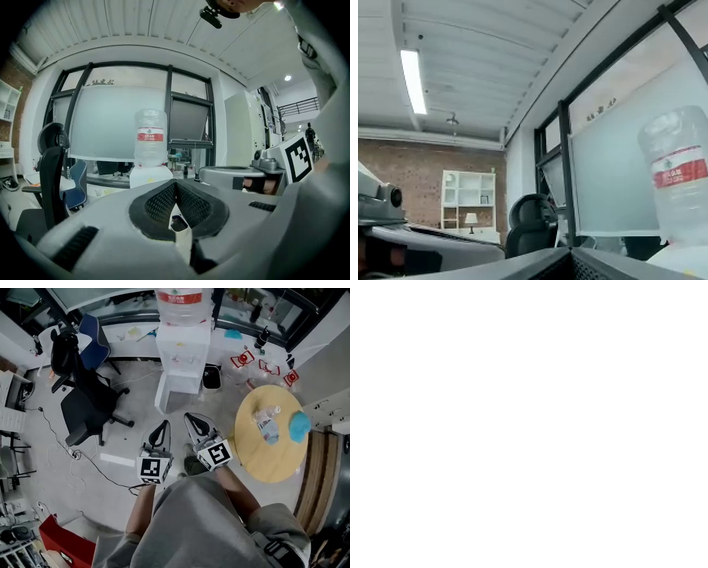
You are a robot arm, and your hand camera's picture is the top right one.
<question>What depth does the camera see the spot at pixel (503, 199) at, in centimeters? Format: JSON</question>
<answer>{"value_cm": 333.2}</answer>
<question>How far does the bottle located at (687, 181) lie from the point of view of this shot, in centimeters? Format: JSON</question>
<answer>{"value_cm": 31.9}</answer>
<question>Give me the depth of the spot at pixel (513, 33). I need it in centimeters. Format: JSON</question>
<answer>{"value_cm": 180.5}</answer>
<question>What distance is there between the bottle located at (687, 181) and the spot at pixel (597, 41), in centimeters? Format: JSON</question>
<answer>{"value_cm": 167.6}</answer>
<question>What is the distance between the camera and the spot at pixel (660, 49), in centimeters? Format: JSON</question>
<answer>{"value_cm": 107.5}</answer>
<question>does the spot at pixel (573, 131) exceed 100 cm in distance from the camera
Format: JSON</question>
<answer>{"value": true}</answer>
